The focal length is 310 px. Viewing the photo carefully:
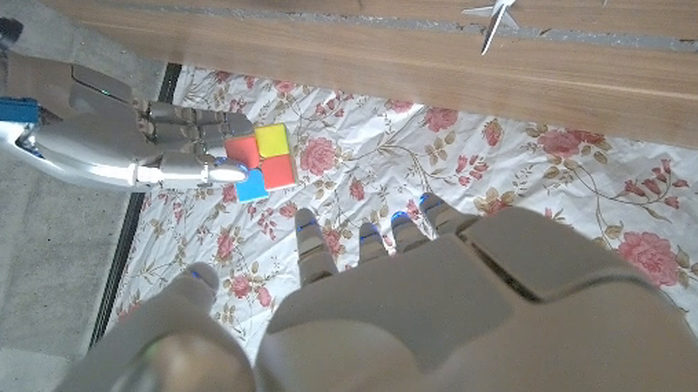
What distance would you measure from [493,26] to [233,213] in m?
0.665

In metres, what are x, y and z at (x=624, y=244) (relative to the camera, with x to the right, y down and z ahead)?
(0.407, 0.065, 0.443)

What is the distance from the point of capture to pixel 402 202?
1.946ft

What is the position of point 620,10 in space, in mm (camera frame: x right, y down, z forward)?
(226, -142, 244)

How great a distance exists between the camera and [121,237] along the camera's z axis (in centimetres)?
94.9

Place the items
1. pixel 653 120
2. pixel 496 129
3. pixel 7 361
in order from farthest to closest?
pixel 7 361 > pixel 496 129 > pixel 653 120

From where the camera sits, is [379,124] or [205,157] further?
[379,124]

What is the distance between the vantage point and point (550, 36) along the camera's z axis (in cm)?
30.2

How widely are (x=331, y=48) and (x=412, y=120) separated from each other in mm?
221

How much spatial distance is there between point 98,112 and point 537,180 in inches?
22.76

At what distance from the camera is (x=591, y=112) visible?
432 mm

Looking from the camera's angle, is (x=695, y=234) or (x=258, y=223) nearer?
(x=695, y=234)

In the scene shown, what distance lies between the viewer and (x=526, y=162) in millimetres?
519

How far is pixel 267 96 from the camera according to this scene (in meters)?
0.747

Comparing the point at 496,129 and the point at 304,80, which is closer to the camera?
the point at 496,129

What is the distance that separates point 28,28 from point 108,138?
0.789 metres

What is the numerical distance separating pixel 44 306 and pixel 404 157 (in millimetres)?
988

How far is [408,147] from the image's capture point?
608 millimetres

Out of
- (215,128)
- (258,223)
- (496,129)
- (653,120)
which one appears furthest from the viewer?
(258,223)

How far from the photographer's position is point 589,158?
489mm

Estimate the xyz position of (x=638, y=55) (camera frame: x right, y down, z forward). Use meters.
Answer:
(0.285, -0.127, 0.290)

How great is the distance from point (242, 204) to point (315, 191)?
0.194 meters

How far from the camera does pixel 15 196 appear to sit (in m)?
0.740
